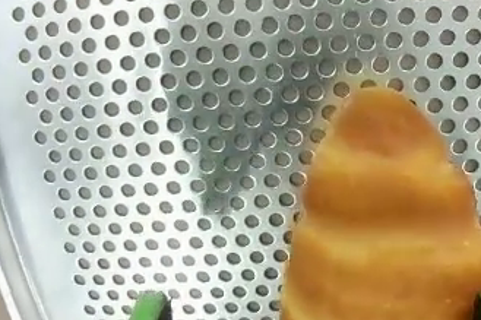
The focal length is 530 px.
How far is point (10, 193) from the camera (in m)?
0.17
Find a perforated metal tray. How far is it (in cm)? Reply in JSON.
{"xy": [152, 35], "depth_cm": 15.2}
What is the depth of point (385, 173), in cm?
13.3
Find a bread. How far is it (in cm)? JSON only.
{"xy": [389, 265], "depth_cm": 13.2}
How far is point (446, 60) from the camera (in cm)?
15.6
